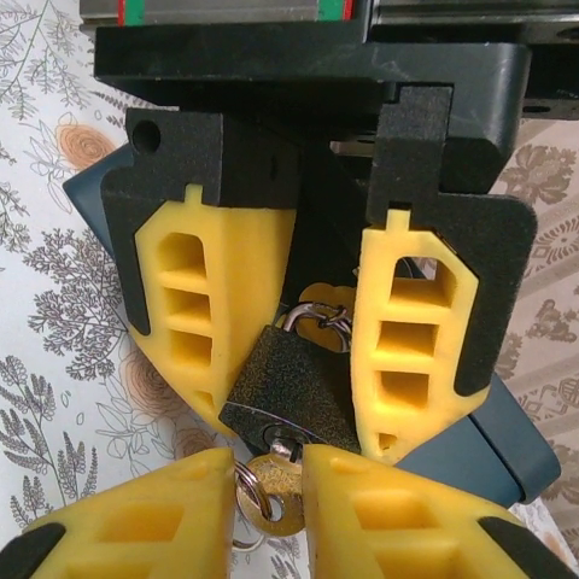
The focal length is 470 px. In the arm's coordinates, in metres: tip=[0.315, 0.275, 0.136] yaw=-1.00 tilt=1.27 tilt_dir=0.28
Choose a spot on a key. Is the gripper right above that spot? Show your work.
Key: pixel (281, 497)
Where the gripper would land: (254, 475)
Error right in the picture ≈ 0.006 m
Error up in the picture ≈ -0.003 m
Picture right, in the arm's axes = (cos(yaw), sin(yaw)) = (cos(-1.00), sin(-1.00)) = (0.540, -0.841)
Picture up, in the arm's axes = (-sin(yaw), cos(yaw)) = (0.841, 0.540)
Move = error right · picture right + error up · picture up = 0.006 · (0.540, -0.841) + (-0.003) · (0.841, 0.540) = (0.001, -0.007) m
New position = tip + move = (0.315, 0.275) + (0.001, -0.007) = (0.316, 0.268) m
Length of the move = √(0.001² + (-0.007)²) = 0.007 m
Lined up (within 0.02 m)? 0.007 < 0.02, so yes
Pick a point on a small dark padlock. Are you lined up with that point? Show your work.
Small dark padlock: pixel (291, 385)
Where the gripper would land: (254, 475)
Error right in the picture ≈ 0.004 m
Error up in the picture ≈ 0.019 m
Picture right, in the arm's axes = (cos(yaw), sin(yaw)) = (cos(-1.00), sin(-1.00)) = (0.540, -0.841)
Picture up, in the arm's axes = (-sin(yaw), cos(yaw)) = (0.841, 0.540)
Move = error right · picture right + error up · picture up = 0.004 · (0.540, -0.841) + 0.019 · (0.841, 0.540) = (0.018, 0.007) m
New position = tip + move = (0.315, 0.275) + (0.018, 0.007) = (0.333, 0.282) m
Length of the move = √(0.018² + 0.007²) = 0.019 m
Lined up (within 0.02 m)? 0.019 < 0.02, so yes
